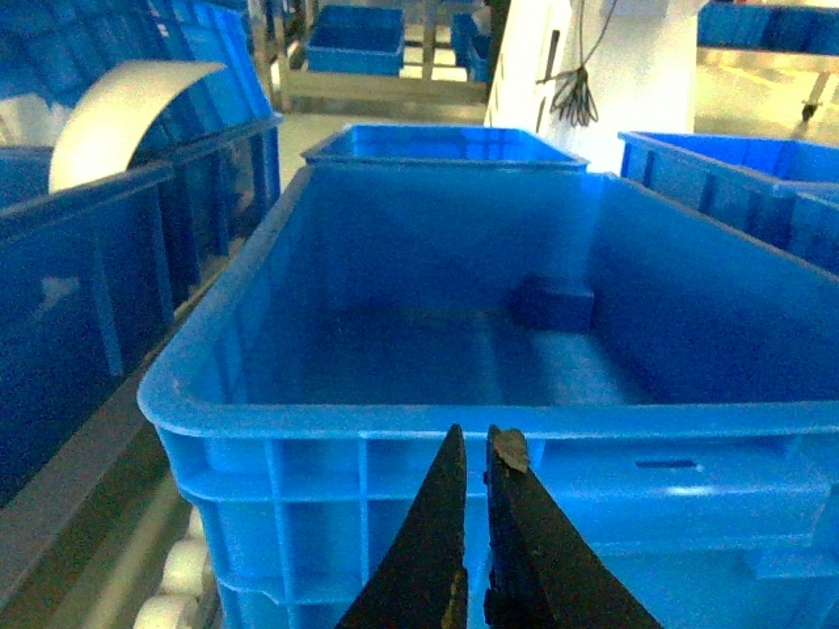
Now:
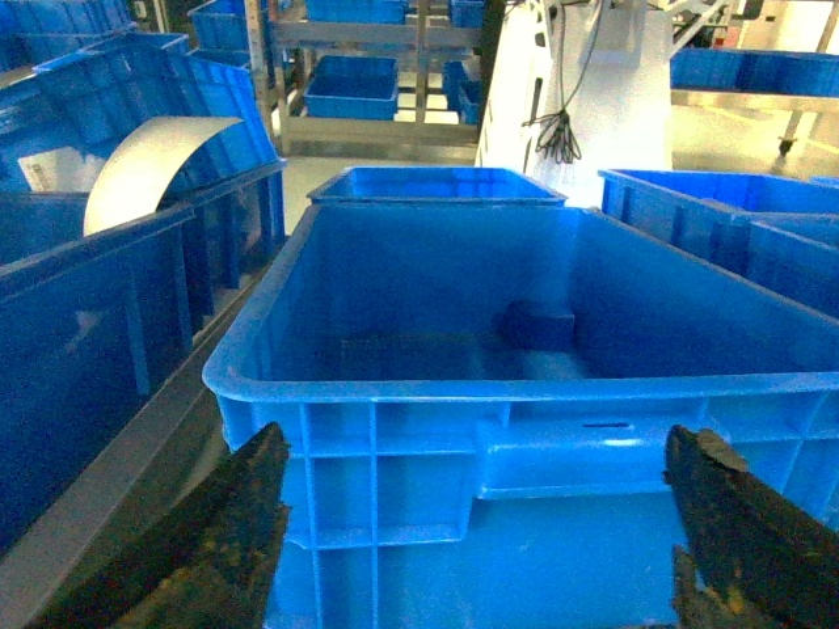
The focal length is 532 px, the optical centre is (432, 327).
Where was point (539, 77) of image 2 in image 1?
[556, 30]
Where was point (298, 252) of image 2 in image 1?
[284, 220]
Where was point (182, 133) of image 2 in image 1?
[157, 79]
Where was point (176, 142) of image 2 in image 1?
[149, 89]
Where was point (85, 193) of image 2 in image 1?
[51, 147]
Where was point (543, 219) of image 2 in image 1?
[562, 185]
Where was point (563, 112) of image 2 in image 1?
[581, 68]
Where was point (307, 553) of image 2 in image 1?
[281, 609]
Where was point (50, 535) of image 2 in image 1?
out of view
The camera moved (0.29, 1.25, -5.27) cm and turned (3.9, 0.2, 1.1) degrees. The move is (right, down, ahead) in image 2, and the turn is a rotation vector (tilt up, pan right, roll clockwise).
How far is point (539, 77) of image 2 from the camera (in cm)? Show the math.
Same point in image 1: (556, 30)
Lens distortion: small
Corrected for the turn = (556, 30) rotated by (-3.9, -0.2, -1.1) degrees = (545, 74)
Parallax in x = 545 - 539 = 6 px, too small to triangulate
Depth ≈ 135.2 cm
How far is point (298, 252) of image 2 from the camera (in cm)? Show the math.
Same point in image 1: (284, 220)
Lens distortion: small
Corrected for the turn = (284, 220) rotated by (-3.9, -0.2, -1.1) degrees = (282, 260)
Parallax in x = 282 - 298 = -16 px
Pixels from centre = 282 - 432 = -150 px
Depth = (focal length × move right - pixels from centre × move ahead) / parallax = (532 × 0.29 - (-150) × (-5.27)) / (-16) = (154.28 - 790.5) / (-16) = -636.22 / (-16) = 39.8 cm
